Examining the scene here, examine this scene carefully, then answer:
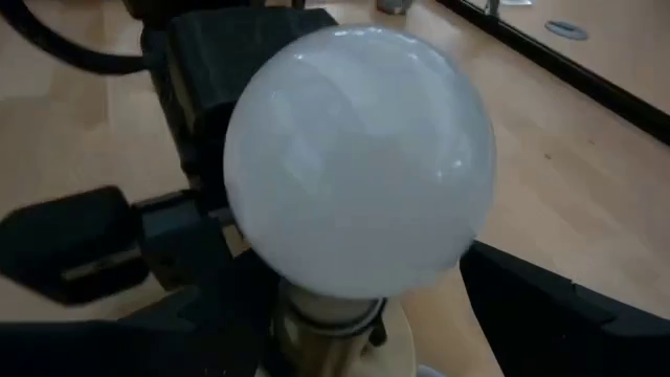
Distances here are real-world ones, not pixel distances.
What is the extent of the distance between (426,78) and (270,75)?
32 mm

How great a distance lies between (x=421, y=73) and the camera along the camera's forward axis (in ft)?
0.23

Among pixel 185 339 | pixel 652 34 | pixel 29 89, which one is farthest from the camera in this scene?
pixel 652 34

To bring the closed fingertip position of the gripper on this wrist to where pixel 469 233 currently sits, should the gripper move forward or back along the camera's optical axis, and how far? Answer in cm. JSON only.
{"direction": "back", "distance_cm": 3.5}

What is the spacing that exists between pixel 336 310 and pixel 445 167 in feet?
0.17

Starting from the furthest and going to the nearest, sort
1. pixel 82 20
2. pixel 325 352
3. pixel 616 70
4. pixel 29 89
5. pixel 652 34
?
pixel 652 34
pixel 616 70
pixel 82 20
pixel 29 89
pixel 325 352

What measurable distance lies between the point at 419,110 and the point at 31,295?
0.22 metres

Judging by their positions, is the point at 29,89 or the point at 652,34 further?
the point at 652,34

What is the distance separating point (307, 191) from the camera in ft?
0.21

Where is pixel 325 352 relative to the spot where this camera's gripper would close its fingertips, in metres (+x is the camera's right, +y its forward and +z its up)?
(-0.014, 0.001, -0.034)

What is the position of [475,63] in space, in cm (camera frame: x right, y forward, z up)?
(18.1, 43.8, 16.4)

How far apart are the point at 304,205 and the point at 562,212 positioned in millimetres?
270

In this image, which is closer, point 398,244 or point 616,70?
point 398,244

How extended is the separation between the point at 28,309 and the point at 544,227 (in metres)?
0.32

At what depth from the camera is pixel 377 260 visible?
0.228ft

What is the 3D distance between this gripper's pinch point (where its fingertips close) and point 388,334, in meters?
0.09

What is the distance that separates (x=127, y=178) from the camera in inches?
9.28

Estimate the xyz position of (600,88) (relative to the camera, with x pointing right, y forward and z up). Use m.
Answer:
(0.322, 0.411, 0.124)

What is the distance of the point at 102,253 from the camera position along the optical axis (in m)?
0.13

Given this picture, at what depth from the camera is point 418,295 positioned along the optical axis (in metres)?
0.20

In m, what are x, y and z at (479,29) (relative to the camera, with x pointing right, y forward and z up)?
(0.224, 0.526, 0.249)

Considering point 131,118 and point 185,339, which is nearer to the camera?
point 185,339

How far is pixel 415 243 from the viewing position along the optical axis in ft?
0.23

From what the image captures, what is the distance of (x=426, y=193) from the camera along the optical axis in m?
0.07

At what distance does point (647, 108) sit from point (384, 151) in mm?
473

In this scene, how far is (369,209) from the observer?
0.216 ft

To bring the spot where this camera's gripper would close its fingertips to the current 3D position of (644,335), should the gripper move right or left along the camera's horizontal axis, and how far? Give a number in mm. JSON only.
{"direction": "right", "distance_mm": 36}
